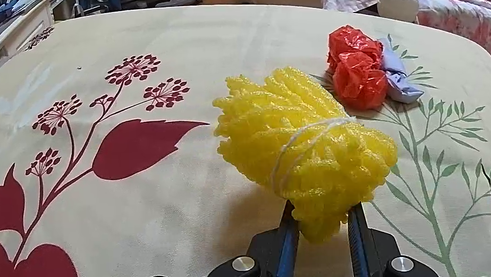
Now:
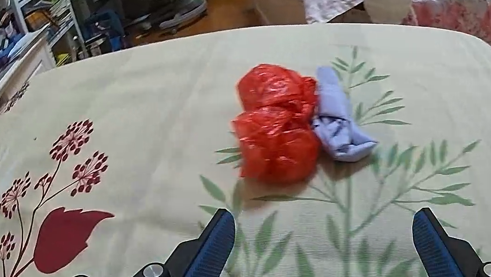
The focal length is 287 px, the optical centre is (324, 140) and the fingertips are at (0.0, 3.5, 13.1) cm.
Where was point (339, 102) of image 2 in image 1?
[397, 62]
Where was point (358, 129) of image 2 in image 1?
[409, 83]
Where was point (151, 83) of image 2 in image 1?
[217, 34]
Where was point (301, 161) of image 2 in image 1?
[381, 93]
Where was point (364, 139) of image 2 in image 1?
[415, 89]
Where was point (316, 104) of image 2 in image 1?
[383, 61]
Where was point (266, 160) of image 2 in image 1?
[360, 87]
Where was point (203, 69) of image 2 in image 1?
[268, 29]
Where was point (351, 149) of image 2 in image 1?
[409, 93]
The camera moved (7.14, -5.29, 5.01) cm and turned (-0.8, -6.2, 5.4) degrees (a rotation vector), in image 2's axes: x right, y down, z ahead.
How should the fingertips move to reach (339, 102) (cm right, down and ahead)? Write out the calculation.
In image 1: (397, 62)
Lens distortion: small
Corrected for the turn = (397, 62) rotated by (0.8, 6.2, -5.4) degrees = (423, 47)
Parallax in x = 423 - 339 = 84 px
Pixels from centre = 423 - 324 = 99 px
Depth = (focal length * move right - pixels from centre * move ahead) / parallax = (287 * 7.14 - 99 * 5.01) / 84 = (2049.18 - 495.99) / 84 = 1553.19 / 84 = 18.5 cm
Right of the camera = (x - centre x) * depth / focal length = (339 - 324) * 18.5 / 287 = 1.0 cm
Down from the camera = (y - centre y) * depth / focal length = (102 - 140) * 18.5 / 287 = -2.4 cm
Offset = (right, down, depth) - fingertips = (1.0, -2.4, 18.5) - (0.0, 3.5, 13.1) = (1.0, -5.9, 5.4) cm
Between the fingers? no
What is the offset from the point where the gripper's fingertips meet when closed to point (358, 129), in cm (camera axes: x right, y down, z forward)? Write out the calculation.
In image 1: (409, 83)
Lens distortion: small
Corrected for the turn = (409, 83) rotated by (0.8, 6.2, -5.4) degrees = (438, 67)
Parallax in x = 438 - 358 = 80 px
Pixels from centre = 438 - 324 = 114 px
Depth = (focal length * move right - pixels from centre * move ahead) / parallax = (287 * 7.14 - 114 * 5.01) / 80 = (2049.18 - 571.14) / 80 = 1478.04 / 80 = 18.5 cm
Right of the camera = (x - centre x) * depth / focal length = (358 - 324) * 18.5 / 287 = 2.2 cm
Down from the camera = (y - centre y) * depth / focal length = (129 - 140) * 18.5 / 287 = -0.7 cm
Offset = (right, down, depth) - fingertips = (2.2, -0.7, 18.5) - (0.0, 3.5, 13.1) = (2.2, -4.2, 5.4) cm
Between the fingers? no
